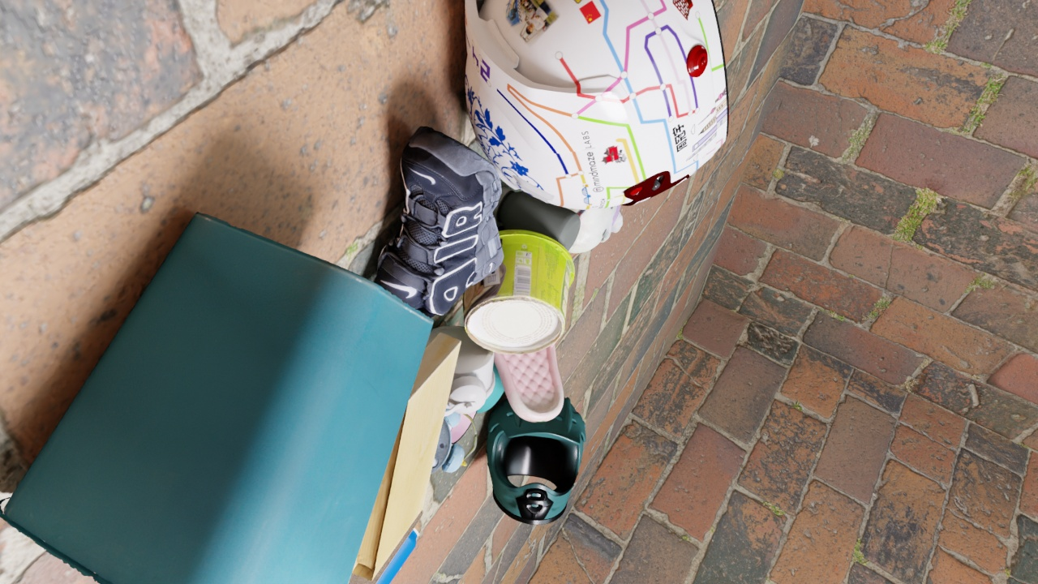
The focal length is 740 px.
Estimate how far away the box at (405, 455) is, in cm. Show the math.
Opposite edges: (451, 336), (372, 580)
Real span ≈ 26.7 cm
Span in pixels = √((451 − 372)² + (580 − 336)²) = 256 px
Depth = focal length × real span / span in pixels = 740 × 26.7 / 256 = 77.2 cm
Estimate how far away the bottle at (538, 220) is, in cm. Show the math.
Opposite edges: (498, 207), (579, 229)
Real span ≈ 10.5 cm
Span in pixels = √((579 − 498)² + (229 − 207)²) = 84 px
Depth = focal length × real span / span in pixels = 740 × 10.5 / 84 = 92.5 cm
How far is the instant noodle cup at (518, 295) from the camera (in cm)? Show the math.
Opposite edges: (517, 230), (517, 354)
Real span ≈ 14.9 cm
Span in pixels = 354 − 230 = 124 px
Depth = focal length × real span / span in pixels = 740 × 14.9 / 124 = 88.9 cm
